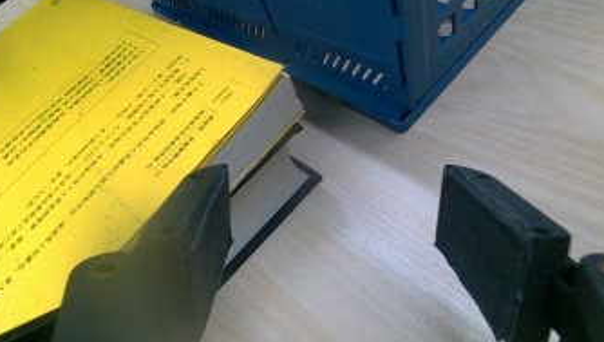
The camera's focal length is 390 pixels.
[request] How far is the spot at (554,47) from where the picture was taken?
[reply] It's 18.3 centimetres away.
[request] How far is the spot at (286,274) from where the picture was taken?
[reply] It's 15.9 centimetres away.
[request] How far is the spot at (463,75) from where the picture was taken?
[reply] It's 18.9 centimetres away.
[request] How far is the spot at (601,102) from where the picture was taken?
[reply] It's 16.1 centimetres away.
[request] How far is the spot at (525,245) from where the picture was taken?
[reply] It's 6.9 centimetres away.
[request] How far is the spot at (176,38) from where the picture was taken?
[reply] It's 16.9 centimetres away.
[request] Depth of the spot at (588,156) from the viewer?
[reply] 15.0 centimetres.
